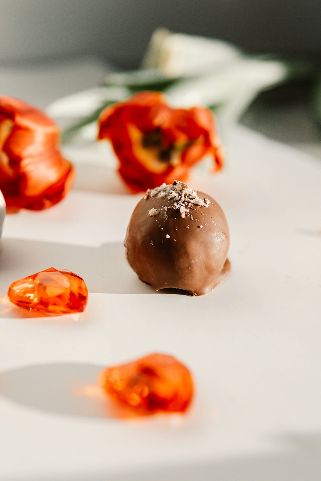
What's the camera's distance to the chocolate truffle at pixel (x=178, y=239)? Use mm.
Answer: That's 219 millimetres.
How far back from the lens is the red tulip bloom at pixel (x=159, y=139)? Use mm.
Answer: That's 286 millimetres.
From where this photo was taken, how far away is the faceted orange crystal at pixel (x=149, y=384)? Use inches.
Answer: The camera is 7.4 inches from the faceted orange crystal at pixel (x=149, y=384).
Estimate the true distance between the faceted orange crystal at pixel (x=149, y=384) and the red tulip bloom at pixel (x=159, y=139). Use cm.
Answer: They're about 12.1 centimetres apart.
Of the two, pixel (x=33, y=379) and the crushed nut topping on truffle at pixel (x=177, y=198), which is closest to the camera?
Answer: Should be pixel (x=33, y=379).
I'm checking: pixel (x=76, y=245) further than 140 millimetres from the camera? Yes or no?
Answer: Yes
